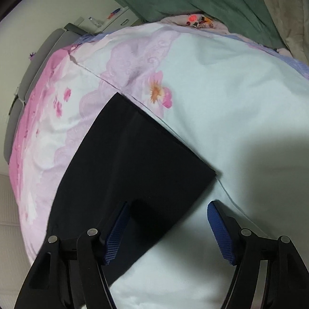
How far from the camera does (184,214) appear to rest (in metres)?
0.105

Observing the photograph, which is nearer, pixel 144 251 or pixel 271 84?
pixel 271 84

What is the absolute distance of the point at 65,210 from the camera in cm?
21.0

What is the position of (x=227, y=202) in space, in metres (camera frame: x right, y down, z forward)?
(0.051, 0.033, 0.090)

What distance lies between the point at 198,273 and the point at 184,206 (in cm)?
5.9

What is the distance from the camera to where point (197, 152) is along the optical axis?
11.1cm

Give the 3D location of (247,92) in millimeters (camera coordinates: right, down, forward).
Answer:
(73, -52, 94)

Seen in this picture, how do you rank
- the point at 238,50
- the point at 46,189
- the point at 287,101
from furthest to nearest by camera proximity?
the point at 46,189
the point at 238,50
the point at 287,101

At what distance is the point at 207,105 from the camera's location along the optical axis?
0.372 feet

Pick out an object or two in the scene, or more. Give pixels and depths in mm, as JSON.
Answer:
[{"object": "bedspread", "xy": [248, 94], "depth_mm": 93}]

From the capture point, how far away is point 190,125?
0.391ft

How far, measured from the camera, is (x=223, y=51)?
111mm

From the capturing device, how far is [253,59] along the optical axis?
9.3cm

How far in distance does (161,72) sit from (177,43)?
0.046 metres

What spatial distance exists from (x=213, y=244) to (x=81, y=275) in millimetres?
90

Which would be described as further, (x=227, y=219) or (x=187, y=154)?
(x=187, y=154)

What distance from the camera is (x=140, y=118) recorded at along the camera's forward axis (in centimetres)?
15.5

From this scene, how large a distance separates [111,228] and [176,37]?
0.690ft
